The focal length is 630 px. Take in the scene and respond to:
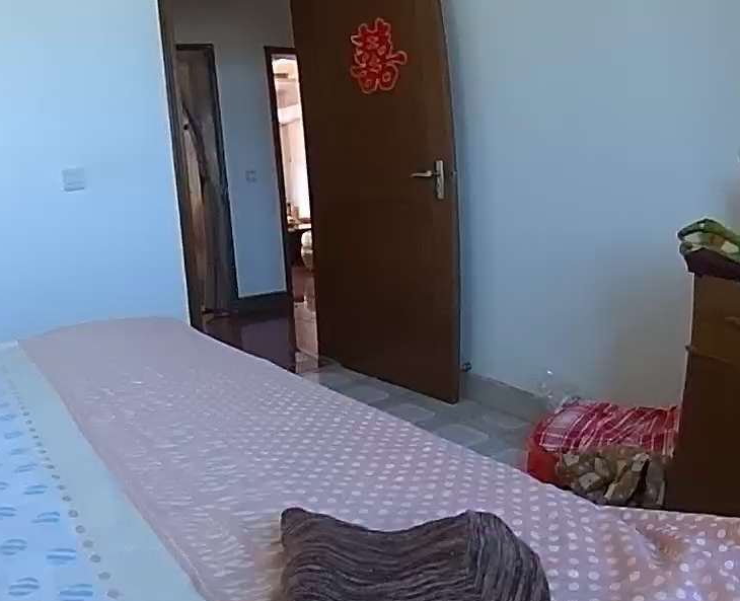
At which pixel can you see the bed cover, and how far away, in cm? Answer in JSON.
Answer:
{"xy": [199, 433], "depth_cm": 78.0}

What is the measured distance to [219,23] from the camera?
423.0 cm

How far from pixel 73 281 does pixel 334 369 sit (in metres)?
1.429

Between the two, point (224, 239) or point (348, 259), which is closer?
point (348, 259)

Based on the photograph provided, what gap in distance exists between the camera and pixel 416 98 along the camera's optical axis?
99.37 inches

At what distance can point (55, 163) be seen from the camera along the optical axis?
2218mm

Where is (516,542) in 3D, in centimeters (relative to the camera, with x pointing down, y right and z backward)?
(18.3, 12.3, -45.9)

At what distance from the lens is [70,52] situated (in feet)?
7.232

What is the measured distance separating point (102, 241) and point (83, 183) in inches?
10.15

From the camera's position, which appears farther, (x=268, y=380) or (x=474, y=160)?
(x=474, y=160)

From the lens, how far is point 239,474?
665 mm

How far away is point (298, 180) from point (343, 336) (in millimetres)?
2039

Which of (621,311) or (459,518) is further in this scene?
(621,311)

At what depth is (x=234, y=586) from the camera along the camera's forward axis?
18.13 inches

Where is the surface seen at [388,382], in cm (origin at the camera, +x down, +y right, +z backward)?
(38.5, 8.9, -293.4)

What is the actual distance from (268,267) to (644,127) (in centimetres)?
328.7

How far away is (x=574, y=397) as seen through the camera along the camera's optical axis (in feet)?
7.347

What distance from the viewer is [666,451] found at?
5.087 feet
